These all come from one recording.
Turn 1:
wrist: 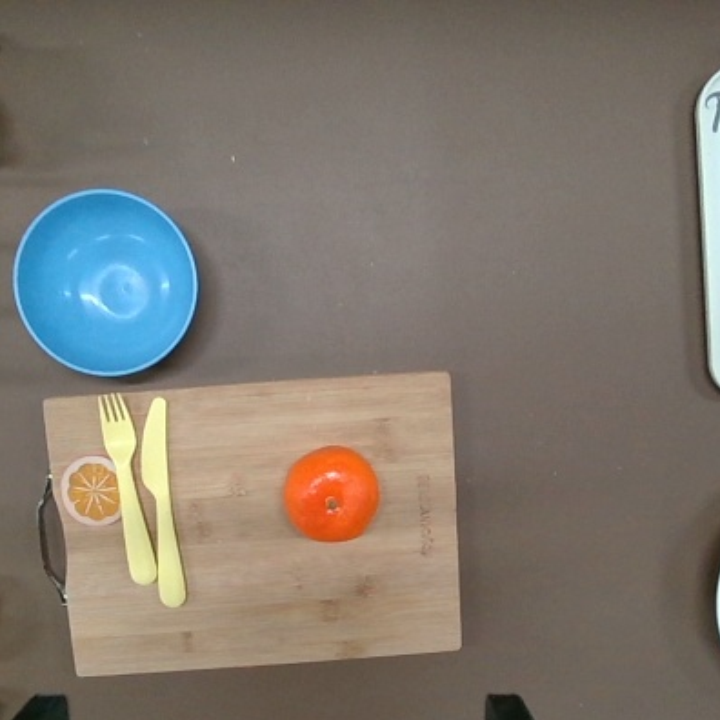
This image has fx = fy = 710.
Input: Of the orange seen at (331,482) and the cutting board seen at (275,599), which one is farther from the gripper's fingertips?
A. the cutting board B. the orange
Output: A.
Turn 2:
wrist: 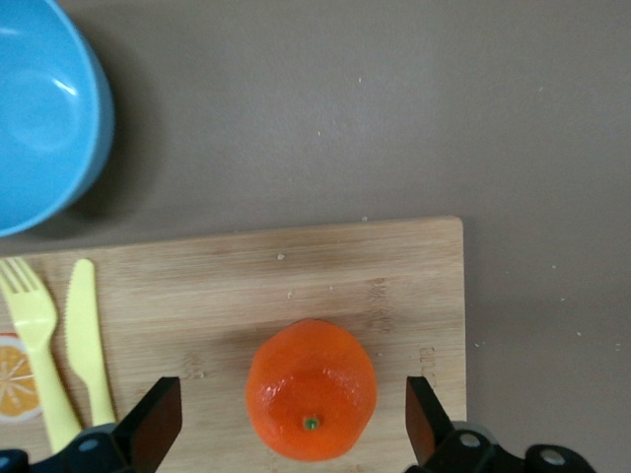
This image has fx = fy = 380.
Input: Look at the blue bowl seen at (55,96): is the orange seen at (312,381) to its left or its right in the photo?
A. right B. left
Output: A.
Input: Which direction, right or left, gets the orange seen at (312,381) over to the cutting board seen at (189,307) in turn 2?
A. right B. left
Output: B.
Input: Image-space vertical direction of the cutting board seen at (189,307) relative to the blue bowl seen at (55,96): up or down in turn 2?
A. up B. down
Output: B.
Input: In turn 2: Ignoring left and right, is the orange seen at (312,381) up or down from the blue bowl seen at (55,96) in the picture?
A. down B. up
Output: A.
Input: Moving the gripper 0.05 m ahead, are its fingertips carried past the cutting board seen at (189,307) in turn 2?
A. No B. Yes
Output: A.
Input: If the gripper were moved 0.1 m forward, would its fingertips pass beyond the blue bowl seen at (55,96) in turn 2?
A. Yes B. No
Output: A.
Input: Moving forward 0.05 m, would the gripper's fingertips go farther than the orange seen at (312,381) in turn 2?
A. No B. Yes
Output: B.
